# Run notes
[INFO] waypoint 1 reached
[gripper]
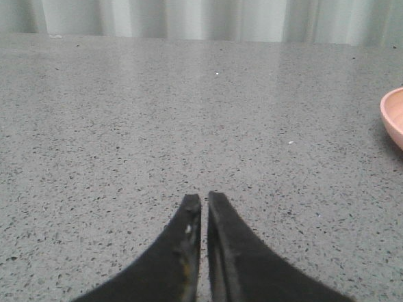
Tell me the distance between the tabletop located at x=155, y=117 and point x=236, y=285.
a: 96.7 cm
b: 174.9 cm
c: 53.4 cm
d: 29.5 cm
d: 29.5 cm
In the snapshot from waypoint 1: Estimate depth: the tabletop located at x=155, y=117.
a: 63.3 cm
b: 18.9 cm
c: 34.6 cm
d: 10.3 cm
c: 34.6 cm
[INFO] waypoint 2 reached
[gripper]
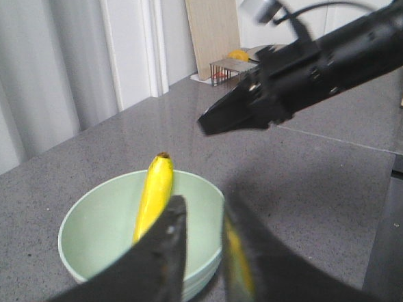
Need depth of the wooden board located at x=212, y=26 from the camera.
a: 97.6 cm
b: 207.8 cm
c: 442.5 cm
a: 97.6 cm
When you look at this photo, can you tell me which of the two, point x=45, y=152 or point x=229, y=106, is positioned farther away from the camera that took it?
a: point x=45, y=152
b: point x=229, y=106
a: point x=45, y=152
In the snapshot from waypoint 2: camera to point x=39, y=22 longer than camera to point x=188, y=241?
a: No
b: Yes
b: Yes
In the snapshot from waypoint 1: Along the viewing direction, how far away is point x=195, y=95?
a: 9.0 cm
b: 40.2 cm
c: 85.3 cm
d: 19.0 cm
b: 40.2 cm
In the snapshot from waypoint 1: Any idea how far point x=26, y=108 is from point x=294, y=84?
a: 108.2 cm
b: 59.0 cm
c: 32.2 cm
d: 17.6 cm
c: 32.2 cm
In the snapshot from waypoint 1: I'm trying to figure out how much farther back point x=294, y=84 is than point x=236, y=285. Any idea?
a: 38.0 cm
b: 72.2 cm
a: 38.0 cm
